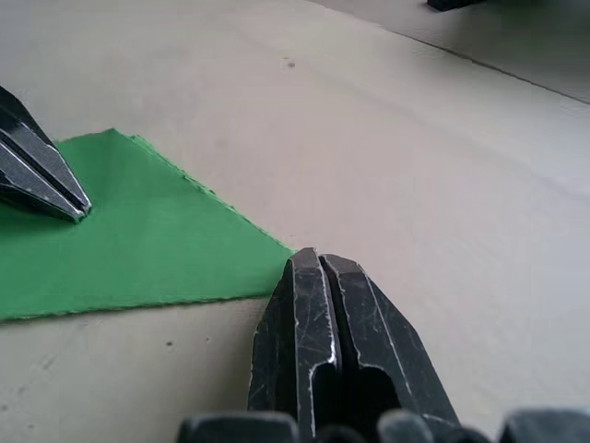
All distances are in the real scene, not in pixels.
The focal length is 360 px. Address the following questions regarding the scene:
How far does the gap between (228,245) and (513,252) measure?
8.9 centimetres

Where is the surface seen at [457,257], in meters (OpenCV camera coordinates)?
(0.050, 0.012, 0.111)

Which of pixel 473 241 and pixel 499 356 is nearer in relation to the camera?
pixel 499 356

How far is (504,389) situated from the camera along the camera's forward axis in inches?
3.46

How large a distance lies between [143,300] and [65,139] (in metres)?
0.085

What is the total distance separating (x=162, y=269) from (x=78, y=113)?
94 mm

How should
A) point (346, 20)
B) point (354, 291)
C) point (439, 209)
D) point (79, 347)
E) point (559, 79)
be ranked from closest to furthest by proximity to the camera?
point (354, 291)
point (79, 347)
point (439, 209)
point (559, 79)
point (346, 20)

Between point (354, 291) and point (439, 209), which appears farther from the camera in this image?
point (439, 209)

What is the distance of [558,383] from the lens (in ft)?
0.292

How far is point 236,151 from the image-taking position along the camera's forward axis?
13.9 cm

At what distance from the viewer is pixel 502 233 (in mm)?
117

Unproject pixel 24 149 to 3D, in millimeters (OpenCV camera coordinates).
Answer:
(-83, -21, 109)

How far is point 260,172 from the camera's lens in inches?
5.22

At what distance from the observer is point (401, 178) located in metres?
0.131

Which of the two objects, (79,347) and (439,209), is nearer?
(79,347)

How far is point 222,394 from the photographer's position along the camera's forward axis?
0.088 m

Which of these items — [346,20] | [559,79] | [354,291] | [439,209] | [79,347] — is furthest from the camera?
[346,20]

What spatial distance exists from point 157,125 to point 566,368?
0.519 feet

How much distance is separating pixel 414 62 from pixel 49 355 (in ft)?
0.629

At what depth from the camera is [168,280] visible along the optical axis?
0.104 metres

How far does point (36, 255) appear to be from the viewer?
0.113 meters

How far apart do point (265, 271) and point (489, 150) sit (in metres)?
0.101

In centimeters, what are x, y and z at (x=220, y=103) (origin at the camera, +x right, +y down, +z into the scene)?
(-3.3, -5.0, 15.7)
